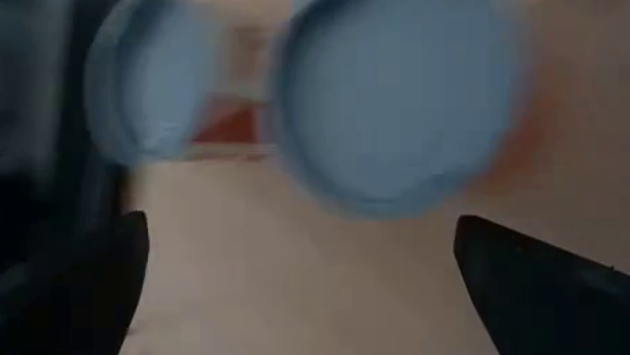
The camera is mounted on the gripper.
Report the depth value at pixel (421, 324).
The depth is 15.9 centimeters.

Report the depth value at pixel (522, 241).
The depth is 9.5 centimeters.

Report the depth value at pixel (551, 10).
The depth is 13.5 centimeters.

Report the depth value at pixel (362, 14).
The depth is 10.9 centimeters.

